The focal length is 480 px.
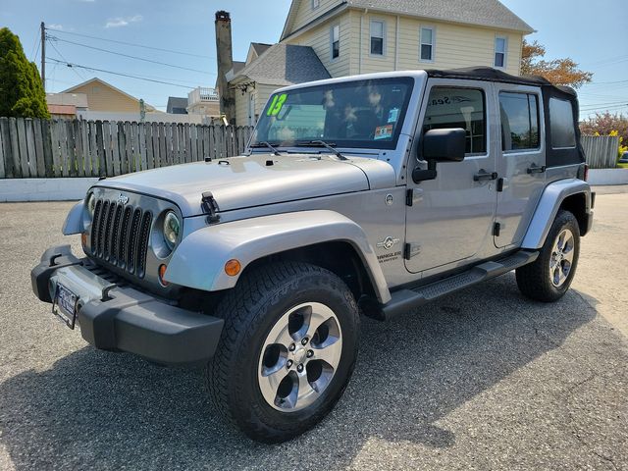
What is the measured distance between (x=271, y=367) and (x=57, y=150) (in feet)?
35.2

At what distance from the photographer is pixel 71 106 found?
35094 millimetres

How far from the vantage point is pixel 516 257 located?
4.04 metres

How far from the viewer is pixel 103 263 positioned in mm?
2805

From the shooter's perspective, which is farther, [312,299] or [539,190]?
[539,190]

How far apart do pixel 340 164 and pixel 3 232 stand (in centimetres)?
649

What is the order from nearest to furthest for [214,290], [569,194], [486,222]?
[214,290] < [486,222] < [569,194]

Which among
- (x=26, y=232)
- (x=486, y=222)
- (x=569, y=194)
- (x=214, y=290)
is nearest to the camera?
(x=214, y=290)

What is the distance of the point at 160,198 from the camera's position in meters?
2.40

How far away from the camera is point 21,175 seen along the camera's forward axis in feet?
35.9

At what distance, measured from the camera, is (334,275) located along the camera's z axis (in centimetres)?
254

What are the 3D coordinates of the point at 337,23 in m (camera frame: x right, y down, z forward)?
(0.82, -7.53, 17.14)

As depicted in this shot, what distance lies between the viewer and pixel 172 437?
8.10ft

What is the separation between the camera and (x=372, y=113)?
3.24 m

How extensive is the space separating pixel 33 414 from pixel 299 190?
1910 mm

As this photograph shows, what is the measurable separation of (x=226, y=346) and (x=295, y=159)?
1.48 metres

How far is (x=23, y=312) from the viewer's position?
13.4ft

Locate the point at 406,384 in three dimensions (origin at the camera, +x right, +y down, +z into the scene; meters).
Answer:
(0.58, 0.93, 3.02)

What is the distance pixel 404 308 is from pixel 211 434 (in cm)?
128

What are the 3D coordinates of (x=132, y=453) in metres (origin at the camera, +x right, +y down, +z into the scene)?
(-0.88, 1.06, 2.34)

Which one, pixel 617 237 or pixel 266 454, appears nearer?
pixel 266 454

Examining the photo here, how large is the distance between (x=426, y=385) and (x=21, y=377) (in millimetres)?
2552

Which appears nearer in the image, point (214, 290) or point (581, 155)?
point (214, 290)
